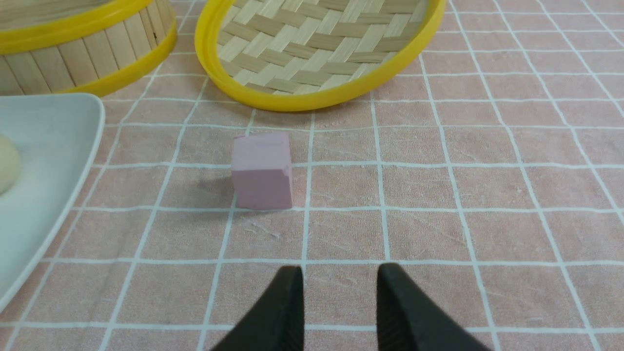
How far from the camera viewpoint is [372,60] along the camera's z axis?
0.351 m

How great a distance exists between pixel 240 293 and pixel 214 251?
3.5cm

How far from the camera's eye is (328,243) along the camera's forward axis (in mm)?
264

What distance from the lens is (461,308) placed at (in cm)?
23.2

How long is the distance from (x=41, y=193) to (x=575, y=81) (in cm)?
42.0

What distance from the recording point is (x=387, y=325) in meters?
0.102

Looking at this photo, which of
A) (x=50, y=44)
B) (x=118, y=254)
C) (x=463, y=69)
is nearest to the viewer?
(x=118, y=254)

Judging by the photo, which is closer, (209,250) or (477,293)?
(477,293)

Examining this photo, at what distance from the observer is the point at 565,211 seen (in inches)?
10.92

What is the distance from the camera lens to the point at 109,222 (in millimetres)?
281

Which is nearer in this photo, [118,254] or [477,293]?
[477,293]

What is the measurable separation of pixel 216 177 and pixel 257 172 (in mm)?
59

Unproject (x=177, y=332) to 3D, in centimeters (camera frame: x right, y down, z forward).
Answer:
(-7.4, 7.6, 22.7)

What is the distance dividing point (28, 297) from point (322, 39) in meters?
0.299

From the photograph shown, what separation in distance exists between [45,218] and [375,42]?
10.71 inches

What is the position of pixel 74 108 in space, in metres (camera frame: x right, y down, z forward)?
(-0.185, -0.057, 0.334)

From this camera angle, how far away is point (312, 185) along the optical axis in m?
0.299

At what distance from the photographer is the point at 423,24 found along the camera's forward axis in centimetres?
34.3

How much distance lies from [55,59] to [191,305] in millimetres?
239

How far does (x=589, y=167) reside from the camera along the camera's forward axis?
30.4 centimetres

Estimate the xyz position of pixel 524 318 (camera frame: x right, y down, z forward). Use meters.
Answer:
(0.104, 0.069, 0.227)

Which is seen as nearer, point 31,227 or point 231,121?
point 31,227

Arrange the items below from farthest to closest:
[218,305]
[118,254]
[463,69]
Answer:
[463,69] > [118,254] > [218,305]
